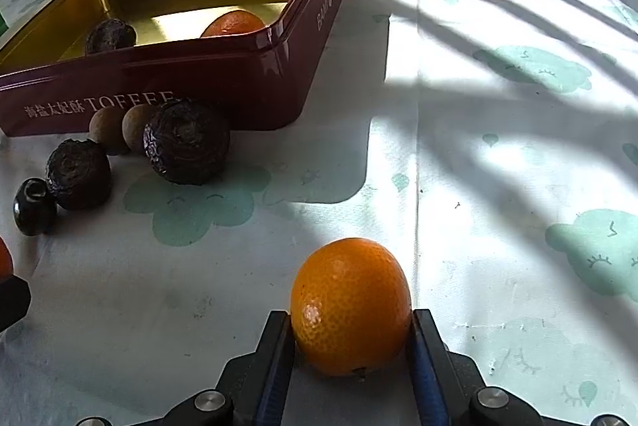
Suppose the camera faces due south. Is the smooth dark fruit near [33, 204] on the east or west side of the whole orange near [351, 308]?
east
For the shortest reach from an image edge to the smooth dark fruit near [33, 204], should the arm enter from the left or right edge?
left
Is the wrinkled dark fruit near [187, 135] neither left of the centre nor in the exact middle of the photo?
no
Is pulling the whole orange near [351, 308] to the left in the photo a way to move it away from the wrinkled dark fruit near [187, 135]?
no
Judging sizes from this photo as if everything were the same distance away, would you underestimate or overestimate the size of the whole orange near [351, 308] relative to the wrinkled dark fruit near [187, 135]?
overestimate
